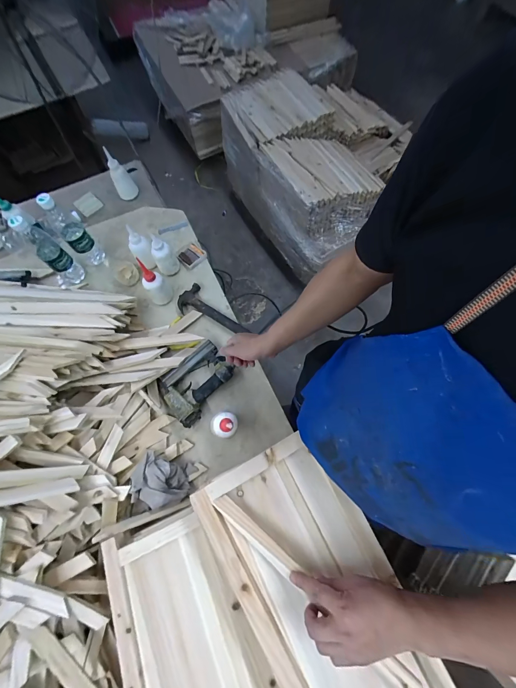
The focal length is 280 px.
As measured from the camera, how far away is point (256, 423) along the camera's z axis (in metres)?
0.705

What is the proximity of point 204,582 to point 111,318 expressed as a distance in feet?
1.982

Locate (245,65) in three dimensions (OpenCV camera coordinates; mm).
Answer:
(-82, -1761, 1780)

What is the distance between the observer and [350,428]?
37.6cm

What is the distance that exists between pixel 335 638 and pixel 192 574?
0.924 feet

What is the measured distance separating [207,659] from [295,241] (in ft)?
4.420

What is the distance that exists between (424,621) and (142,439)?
602 millimetres

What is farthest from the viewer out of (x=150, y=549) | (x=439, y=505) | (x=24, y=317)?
(x=24, y=317)

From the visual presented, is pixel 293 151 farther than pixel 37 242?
Yes

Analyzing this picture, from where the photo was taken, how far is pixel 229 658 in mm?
494

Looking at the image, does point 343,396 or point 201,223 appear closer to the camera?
point 343,396

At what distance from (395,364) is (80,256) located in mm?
922

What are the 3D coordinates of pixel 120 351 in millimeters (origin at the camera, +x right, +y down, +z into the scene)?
(-346, 19, 707)

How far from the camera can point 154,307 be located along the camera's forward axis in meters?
0.811

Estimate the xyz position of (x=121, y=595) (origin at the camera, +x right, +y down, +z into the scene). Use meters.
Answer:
(-0.247, 0.456, 0.511)

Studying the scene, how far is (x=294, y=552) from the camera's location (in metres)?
0.461

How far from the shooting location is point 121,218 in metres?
0.943

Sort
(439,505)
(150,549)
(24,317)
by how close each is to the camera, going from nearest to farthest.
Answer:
(439,505) < (150,549) < (24,317)

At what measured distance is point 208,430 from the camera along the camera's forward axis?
2.331ft

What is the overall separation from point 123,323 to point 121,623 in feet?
1.985

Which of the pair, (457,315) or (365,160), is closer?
(457,315)

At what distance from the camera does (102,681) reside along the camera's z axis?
0.531m

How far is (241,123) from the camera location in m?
1.448
